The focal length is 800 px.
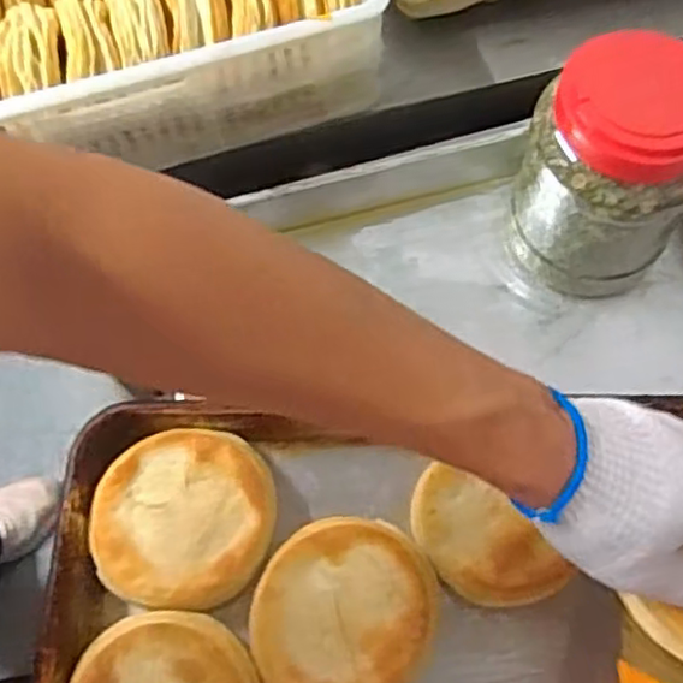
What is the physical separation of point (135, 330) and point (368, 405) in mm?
98

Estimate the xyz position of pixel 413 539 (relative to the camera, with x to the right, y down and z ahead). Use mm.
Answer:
(45, 120, 501)

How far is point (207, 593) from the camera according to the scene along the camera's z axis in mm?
492

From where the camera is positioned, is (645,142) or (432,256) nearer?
(645,142)

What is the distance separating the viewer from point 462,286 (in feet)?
2.124

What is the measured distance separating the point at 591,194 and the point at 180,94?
0.303 meters

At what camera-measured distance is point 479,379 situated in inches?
13.92

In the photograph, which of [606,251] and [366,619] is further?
[606,251]

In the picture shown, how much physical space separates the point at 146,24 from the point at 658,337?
0.462 metres

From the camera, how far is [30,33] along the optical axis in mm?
568

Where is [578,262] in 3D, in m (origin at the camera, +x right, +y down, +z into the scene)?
(0.184, -0.062, 0.605)

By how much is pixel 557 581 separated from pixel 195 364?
281mm

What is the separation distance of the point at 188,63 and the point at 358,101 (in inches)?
6.72

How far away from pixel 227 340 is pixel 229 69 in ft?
1.065

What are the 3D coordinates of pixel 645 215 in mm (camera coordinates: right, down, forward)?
(205, -85, 523)

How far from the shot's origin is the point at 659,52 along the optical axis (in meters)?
0.506

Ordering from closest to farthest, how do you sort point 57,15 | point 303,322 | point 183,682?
point 303,322
point 183,682
point 57,15

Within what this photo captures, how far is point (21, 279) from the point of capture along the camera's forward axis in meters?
0.281

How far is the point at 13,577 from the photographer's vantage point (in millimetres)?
1278

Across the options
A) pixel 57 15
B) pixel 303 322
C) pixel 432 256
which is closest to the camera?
pixel 303 322

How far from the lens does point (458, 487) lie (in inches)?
19.75

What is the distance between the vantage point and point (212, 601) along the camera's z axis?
0.495m

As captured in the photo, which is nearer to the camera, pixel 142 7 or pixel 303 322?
pixel 303 322
